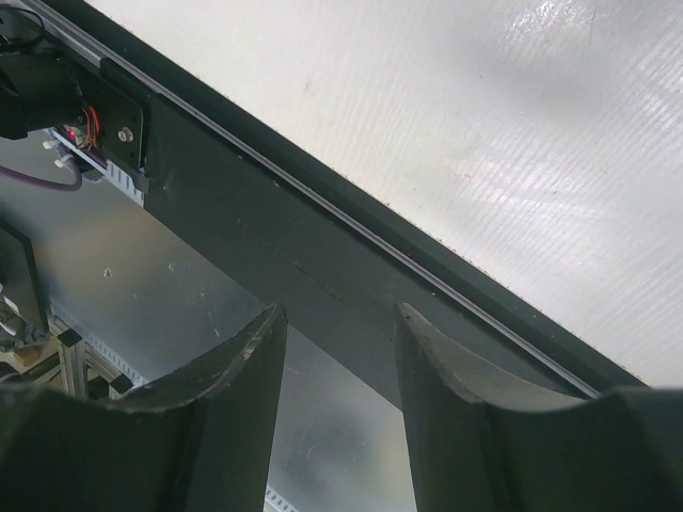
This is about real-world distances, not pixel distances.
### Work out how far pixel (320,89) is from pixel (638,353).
10.5 inches

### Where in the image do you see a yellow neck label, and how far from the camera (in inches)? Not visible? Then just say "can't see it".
can't see it

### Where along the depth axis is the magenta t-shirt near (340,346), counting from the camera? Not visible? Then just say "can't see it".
can't see it

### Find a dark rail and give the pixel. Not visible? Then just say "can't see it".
(267,235)

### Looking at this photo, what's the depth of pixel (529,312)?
Somewhere near 11.1 inches.

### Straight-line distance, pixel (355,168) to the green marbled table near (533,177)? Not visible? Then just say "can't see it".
can't see it

